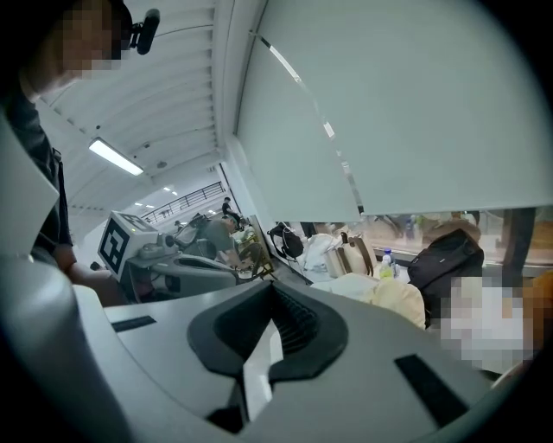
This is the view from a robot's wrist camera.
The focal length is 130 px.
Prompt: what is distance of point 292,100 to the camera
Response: Approximately 0.771 metres

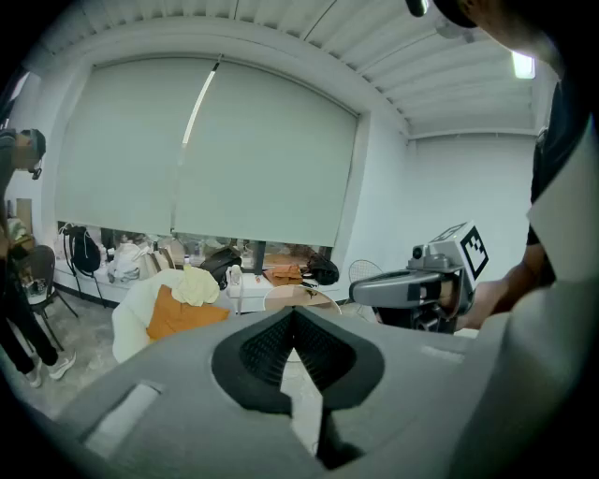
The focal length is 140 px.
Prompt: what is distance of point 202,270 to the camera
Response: Approximately 0.959 metres

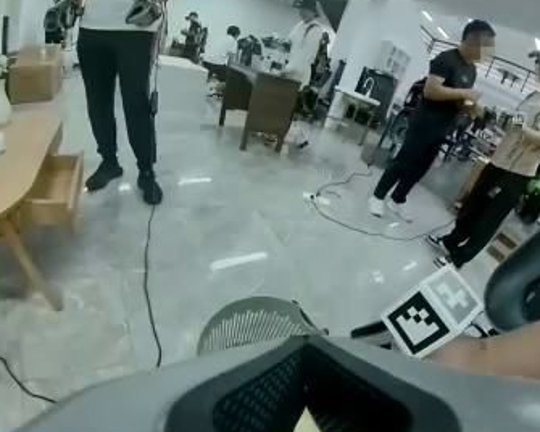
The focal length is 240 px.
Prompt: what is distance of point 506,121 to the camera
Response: Approximately 0.950 metres

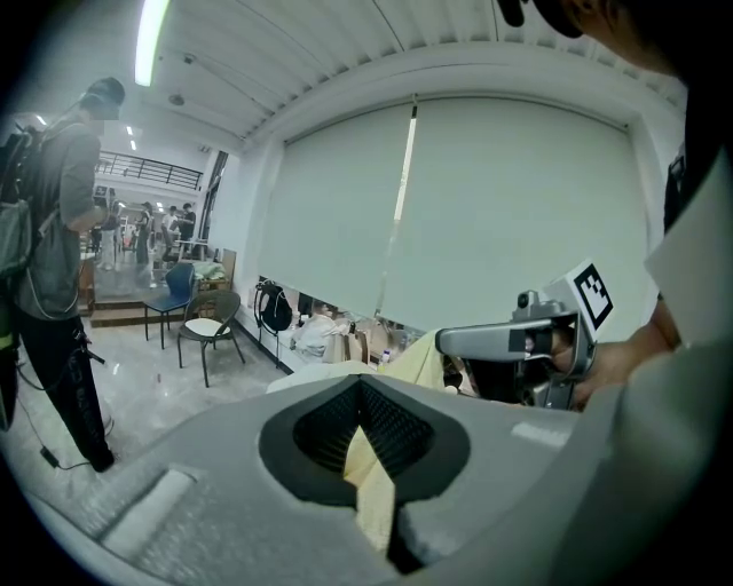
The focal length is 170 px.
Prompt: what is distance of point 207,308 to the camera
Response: Approximately 1.329 metres

